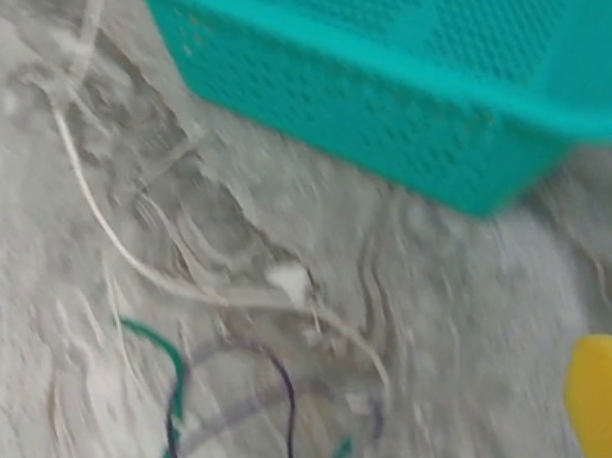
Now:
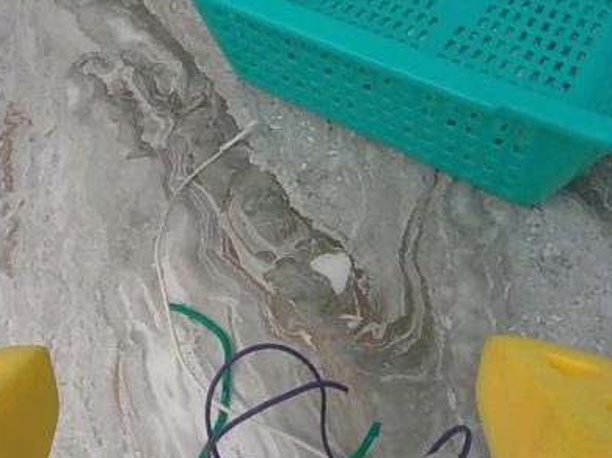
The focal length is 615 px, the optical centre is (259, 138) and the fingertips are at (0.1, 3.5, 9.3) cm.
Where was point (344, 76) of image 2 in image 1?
[304, 79]
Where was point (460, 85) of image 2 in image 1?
[428, 79]
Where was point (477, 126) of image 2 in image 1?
[440, 127]
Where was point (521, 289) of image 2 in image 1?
[482, 301]
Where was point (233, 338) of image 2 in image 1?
[184, 354]
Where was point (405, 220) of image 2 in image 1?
[362, 232]
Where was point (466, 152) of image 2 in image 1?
[425, 159]
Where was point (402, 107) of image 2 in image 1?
[362, 111]
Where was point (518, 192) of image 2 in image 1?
[474, 202]
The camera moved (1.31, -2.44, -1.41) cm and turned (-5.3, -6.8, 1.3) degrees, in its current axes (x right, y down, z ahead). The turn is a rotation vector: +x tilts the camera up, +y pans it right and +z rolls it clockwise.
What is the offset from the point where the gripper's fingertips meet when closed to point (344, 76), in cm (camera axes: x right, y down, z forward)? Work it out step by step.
Same point in image 1: (304, 79)
Lens distortion: small
Without the rotation = (304, 79) rotated by (5.3, 6.8, -1.3) degrees = (377, 18)
Shift in y = 18 - 76 = -58 px
Pixels from centre = 18 - 138 = -120 px
Depth = (focal length · move down - pixels from centre · move ahead) / shift = (615 · (-2.44) - (-120) · (-1.41)) / (-58) = (-1500.6 - 169.2) / (-58) = -1669.8 / (-58) = 28.8 cm
Right of the camera = (x - centre x) · depth / focal length = (344 - 259) · 28.8 / 615 = 4.0 cm
Down from the camera = (y - centre y) · depth / focal length = (76 - 138) · 28.8 / 615 = -2.9 cm
Offset = (right, down, depth) - fingertips = (4.0, -2.9, 28.8) - (0.1, 3.5, 9.3) = (3.9, -6.4, 19.5) cm
Between the fingers? no
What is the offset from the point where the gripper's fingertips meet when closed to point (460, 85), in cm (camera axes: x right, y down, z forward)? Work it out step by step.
Same point in image 1: (428, 79)
Lens distortion: small
Without the rotation = (428, 79) rotated by (5.3, 6.8, -1.3) degrees = (510, 12)
Shift in y = 12 - 85 = -73 px
Pixels from centre = 12 - 138 = -126 px
Depth = (focal length · move down - pixels from centre · move ahead) / shift = (615 · (-2.44) - (-126) · (-1.41)) / (-73) = (-1500.6 - 177.66) / (-73) = -1678.26 / (-73) = 23.0 cm
Right of the camera = (x - centre x) · depth / focal length = (460 - 259) · 23.0 / 615 = 7.5 cm
Down from the camera = (y - centre y) · depth / focal length = (85 - 138) · 23.0 / 615 = -2.0 cm
Offset = (right, down, depth) - fingertips = (7.5, -2.0, 23.0) - (0.1, 3.5, 9.3) = (7.4, -5.5, 13.7) cm
Between the fingers? no
